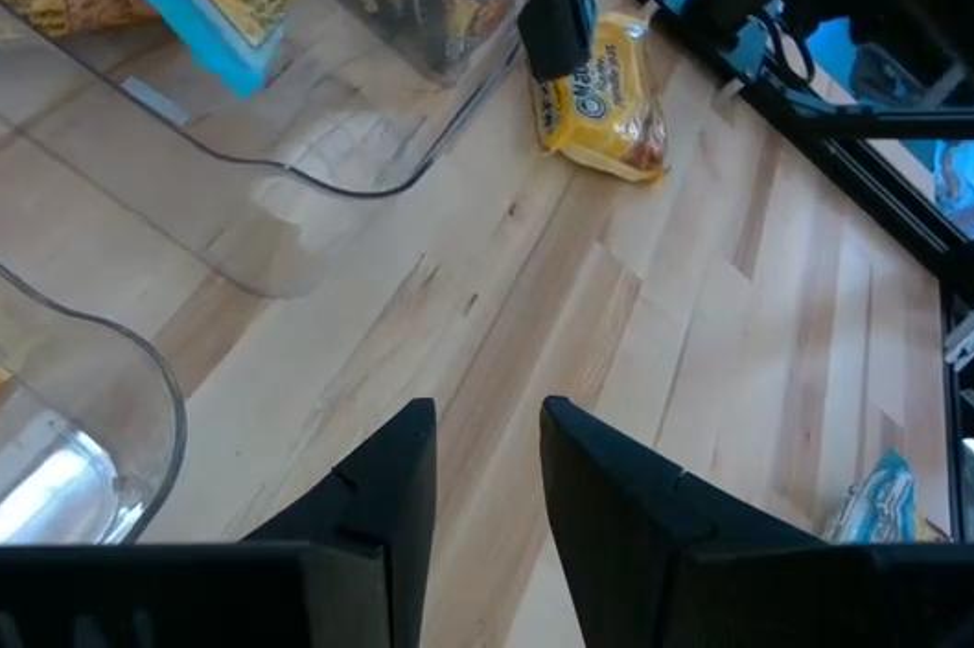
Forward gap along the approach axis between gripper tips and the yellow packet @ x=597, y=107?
About 0.323 metres.

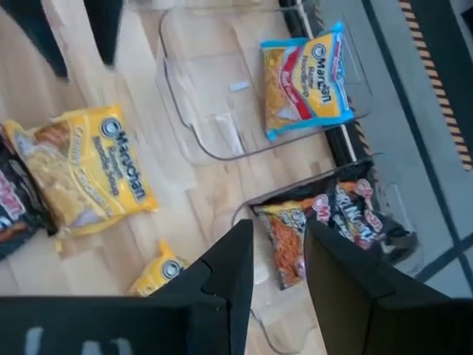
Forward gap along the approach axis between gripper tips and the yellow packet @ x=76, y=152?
About 0.214 metres.

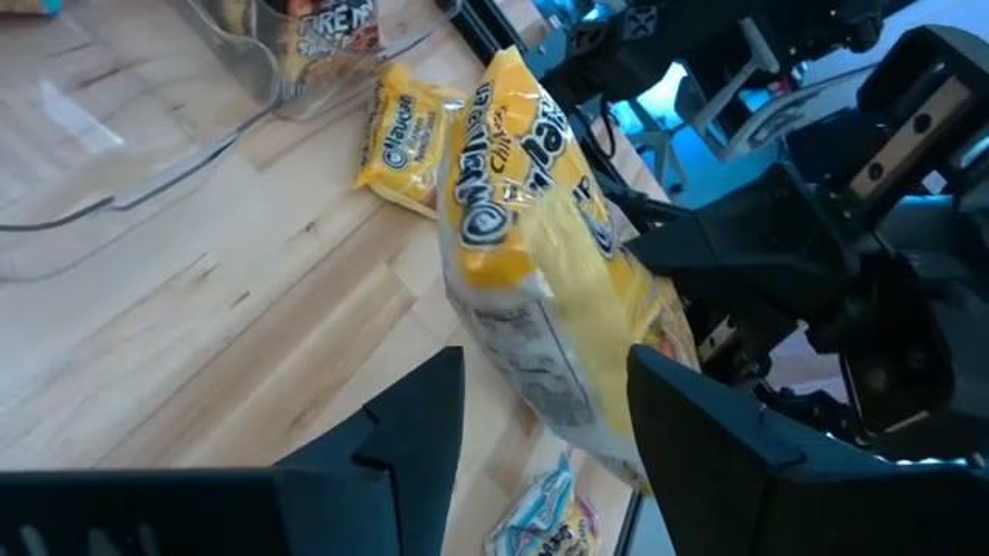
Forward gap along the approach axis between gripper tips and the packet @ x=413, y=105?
About 0.382 metres.

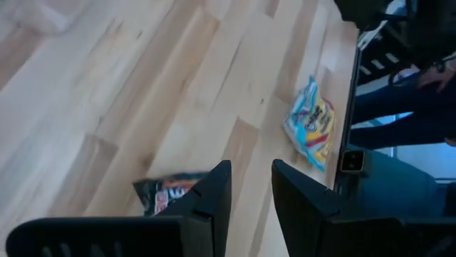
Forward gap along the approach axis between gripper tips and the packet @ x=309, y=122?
About 0.268 metres.

